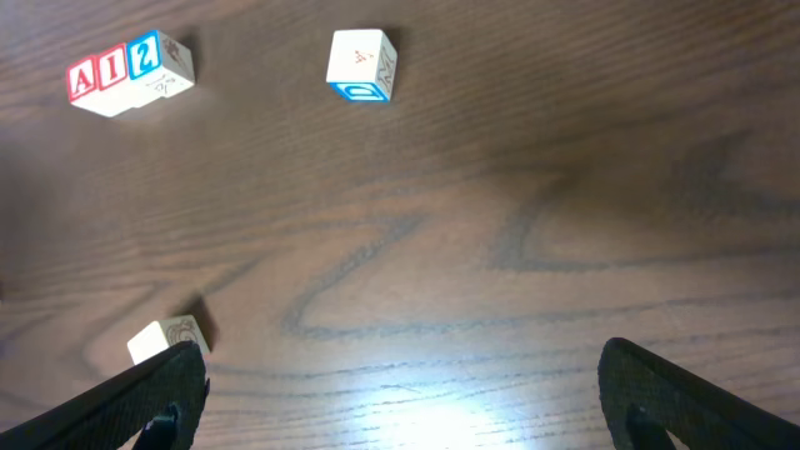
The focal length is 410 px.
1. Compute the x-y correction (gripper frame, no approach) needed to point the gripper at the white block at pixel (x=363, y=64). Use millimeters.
19 mm to the left, 58 mm up
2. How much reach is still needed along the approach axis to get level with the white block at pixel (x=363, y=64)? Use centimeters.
16.7 cm
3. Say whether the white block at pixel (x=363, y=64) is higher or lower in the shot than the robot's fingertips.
higher
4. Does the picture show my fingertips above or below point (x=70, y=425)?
above
